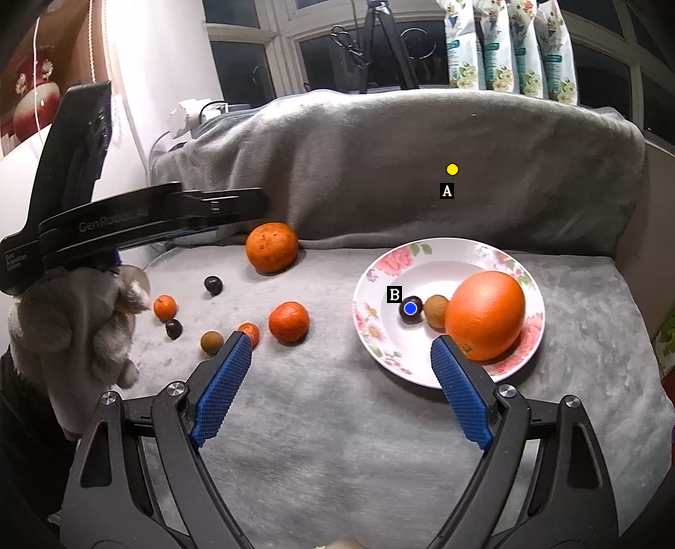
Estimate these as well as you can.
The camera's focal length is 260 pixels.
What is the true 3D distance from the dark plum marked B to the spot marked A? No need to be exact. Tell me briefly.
Approximately 6 in.
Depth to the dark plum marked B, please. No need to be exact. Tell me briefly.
I'd say 9 in.
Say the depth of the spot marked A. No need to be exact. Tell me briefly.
It's roughly 10 in from the lens.
